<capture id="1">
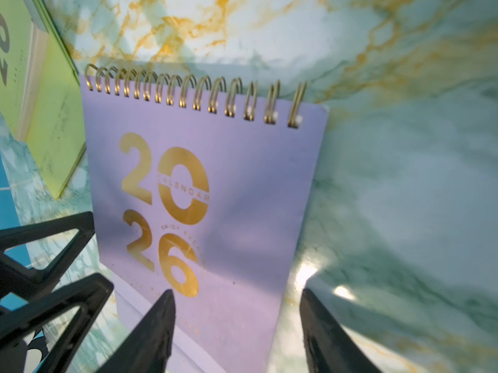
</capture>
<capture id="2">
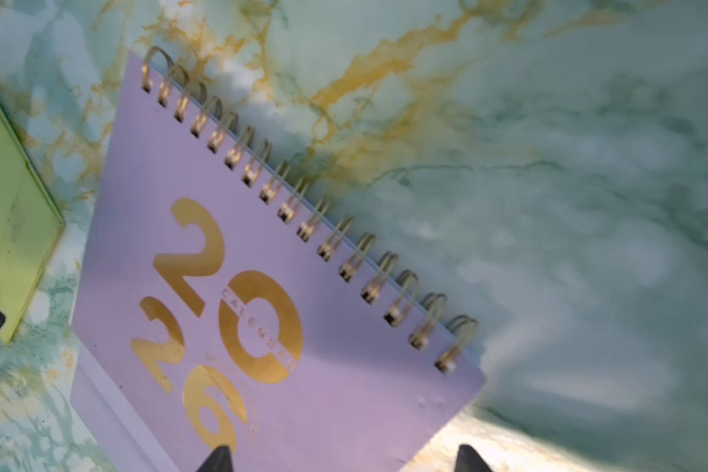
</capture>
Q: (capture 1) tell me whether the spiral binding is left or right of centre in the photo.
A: left
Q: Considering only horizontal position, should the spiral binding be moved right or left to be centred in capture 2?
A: right
